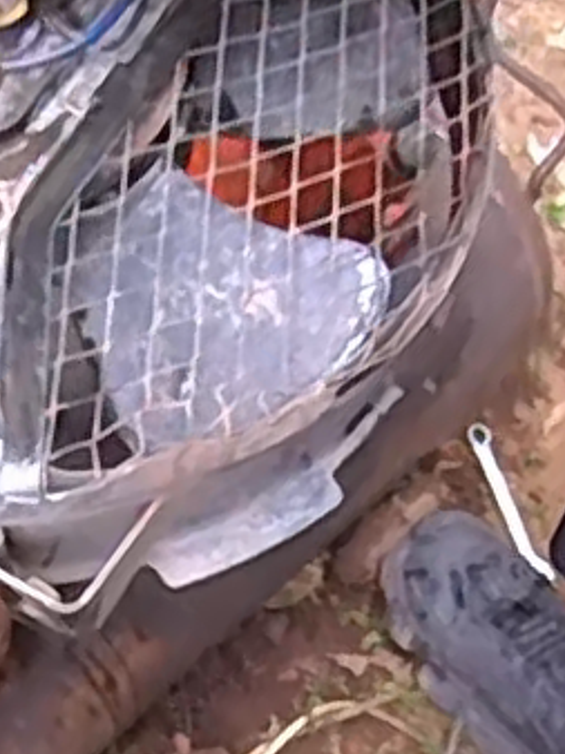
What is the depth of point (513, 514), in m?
0.982
